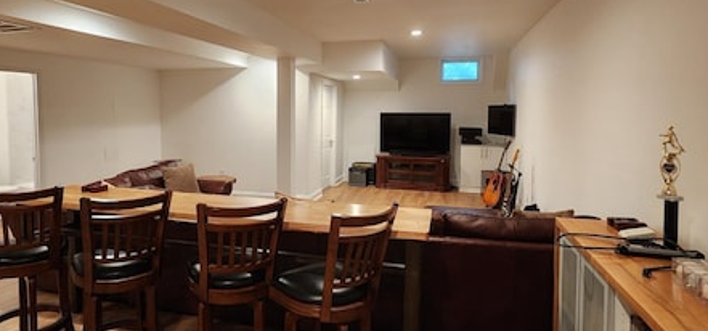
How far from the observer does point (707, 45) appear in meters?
1.82

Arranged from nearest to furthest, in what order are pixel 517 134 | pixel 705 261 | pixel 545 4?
1. pixel 705 261
2. pixel 545 4
3. pixel 517 134

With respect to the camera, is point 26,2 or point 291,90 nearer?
point 26,2

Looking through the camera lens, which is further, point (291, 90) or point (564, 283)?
point (291, 90)

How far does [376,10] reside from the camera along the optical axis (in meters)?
4.34

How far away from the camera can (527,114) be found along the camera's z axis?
19.3 feet

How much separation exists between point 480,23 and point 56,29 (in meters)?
4.36

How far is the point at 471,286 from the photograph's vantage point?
107 inches

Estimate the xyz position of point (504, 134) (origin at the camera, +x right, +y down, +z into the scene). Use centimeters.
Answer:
(237, -52, 734)

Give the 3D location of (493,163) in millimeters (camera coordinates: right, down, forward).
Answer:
(2462, -64, 8248)

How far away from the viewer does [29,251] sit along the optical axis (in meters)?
2.20

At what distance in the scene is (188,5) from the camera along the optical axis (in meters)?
3.03

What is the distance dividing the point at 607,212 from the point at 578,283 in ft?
3.32

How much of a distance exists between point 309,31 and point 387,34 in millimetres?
1045

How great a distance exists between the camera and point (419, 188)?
8.47m

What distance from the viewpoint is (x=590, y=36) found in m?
3.23

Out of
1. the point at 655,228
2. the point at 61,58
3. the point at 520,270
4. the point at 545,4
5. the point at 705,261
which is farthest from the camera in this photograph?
the point at 61,58

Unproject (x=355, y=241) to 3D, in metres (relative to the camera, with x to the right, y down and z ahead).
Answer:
(0.00, 0.32, 1.89)

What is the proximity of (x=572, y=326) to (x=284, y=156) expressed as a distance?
4168mm

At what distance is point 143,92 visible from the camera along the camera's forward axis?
6993 millimetres

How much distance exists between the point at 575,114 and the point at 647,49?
50.2 inches

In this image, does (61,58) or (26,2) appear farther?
(61,58)

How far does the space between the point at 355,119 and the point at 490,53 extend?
284 centimetres
